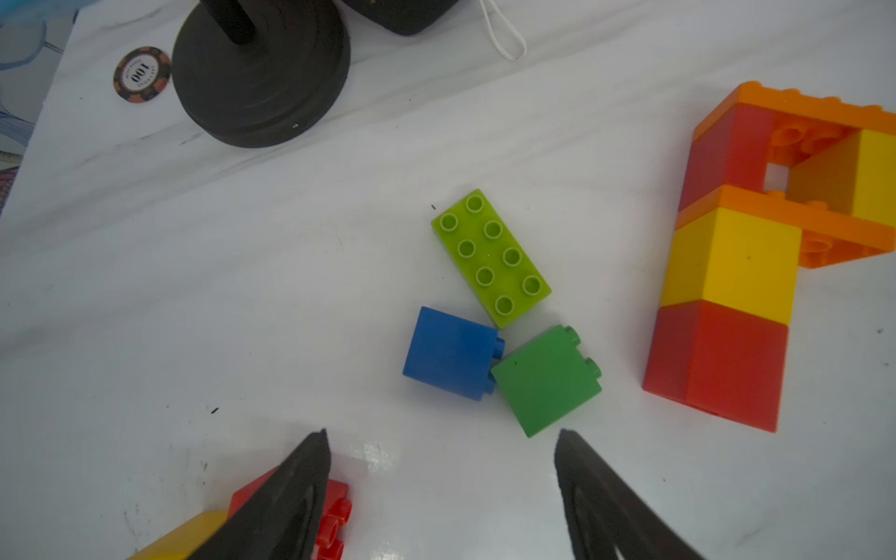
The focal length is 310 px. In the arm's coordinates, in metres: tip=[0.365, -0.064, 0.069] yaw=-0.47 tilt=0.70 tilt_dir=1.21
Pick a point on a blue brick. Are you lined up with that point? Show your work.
Blue brick: pixel (455, 346)
Where the gripper would land if lowered straight down: (455, 411)
Error right in the image ≈ 0.001 m
Error up in the image ≈ 0.029 m
Image right, in the arm's axes = (cos(yaw), sin(yaw)) = (cos(-0.47), sin(-0.47)) = (0.892, -0.453)
Image up, in the arm's axes = (-sin(yaw), cos(yaw)) = (0.453, 0.892)
Move = error right * image right + error up * image up = 0.001 * (0.892, -0.453) + 0.029 * (0.453, 0.892) = (0.014, 0.025) m
Target = tip + move = (0.365, -0.064) + (0.014, 0.025) = (0.379, -0.039) m
Length of the move = sqrt(0.014^2 + 0.025^2) = 0.029 m
Lined up (within 0.02 m)? 0.029 >= 0.02, so no
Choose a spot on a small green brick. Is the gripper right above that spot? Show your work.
Small green brick: pixel (546, 378)
Where the gripper would land if lowered straight down: (455, 411)
Error right in the image ≈ 0.041 m
Error up in the image ≈ 0.015 m
Image right, in the arm's axes = (cos(yaw), sin(yaw)) = (cos(-0.47), sin(-0.47)) = (0.892, -0.453)
Image up, in the arm's axes = (-sin(yaw), cos(yaw)) = (0.453, 0.892)
Move = error right * image right + error up * image up = 0.041 * (0.892, -0.453) + 0.015 * (0.453, 0.892) = (0.043, -0.005) m
Target = tip + move = (0.365, -0.064) + (0.043, -0.005) = (0.408, -0.069) m
Length of the move = sqrt(0.043^2 + (-0.005)^2) = 0.043 m
Lined up (within 0.02 m)? 0.043 >= 0.02, so no
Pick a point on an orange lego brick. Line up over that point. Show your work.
Orange lego brick: pixel (788, 101)
Where the gripper would land if lowered straight down: (455, 411)
Error right in the image ≈ 0.149 m
Error up in the image ≈ 0.125 m
Image right, in the arm's axes = (cos(yaw), sin(yaw)) = (cos(-0.47), sin(-0.47)) = (0.892, -0.453)
Image up, in the arm's axes = (-sin(yaw), cos(yaw)) = (0.453, 0.892)
Move = error right * image right + error up * image up = 0.149 * (0.892, -0.453) + 0.125 * (0.453, 0.892) = (0.190, 0.044) m
Target = tip + move = (0.365, -0.064) + (0.190, 0.044) = (0.555, -0.020) m
Length of the move = sqrt(0.190^2 + 0.044^2) = 0.195 m
Lined up before the move (within 0.02 m)? 0.195 >= 0.02, so no
